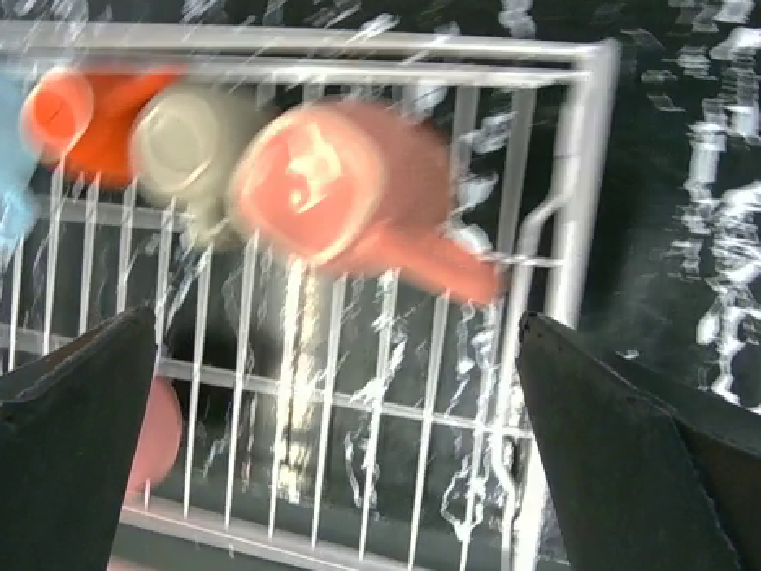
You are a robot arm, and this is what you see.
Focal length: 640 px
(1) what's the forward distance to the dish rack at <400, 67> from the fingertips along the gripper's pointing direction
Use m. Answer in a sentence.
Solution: For the fingertips to be even with the dish rack at <400, 67>, the arm must advance 0.228 meters.
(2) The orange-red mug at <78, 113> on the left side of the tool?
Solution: Yes.
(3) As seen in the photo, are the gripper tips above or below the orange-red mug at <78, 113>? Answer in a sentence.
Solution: In the photo, the gripper tips are below the orange-red mug at <78, 113>.
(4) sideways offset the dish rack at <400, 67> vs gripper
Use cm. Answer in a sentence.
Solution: The lateral move that lines the hand up with the dish rack at <400, 67> is 3.7 centimeters to the right.
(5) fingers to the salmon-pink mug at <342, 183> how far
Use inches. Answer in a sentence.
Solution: The gap from the gripper tips to the salmon-pink mug at <342, 183> is around 3.1 inches.
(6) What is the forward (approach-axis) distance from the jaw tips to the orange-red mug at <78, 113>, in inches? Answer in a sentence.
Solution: The orange-red mug at <78, 113> lies ahead of the gripper tips, along the gripper axis, by 6.5 inches.
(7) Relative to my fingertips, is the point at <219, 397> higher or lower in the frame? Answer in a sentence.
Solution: In the frame, the point at <219, 397> appears lower than the fingertips.
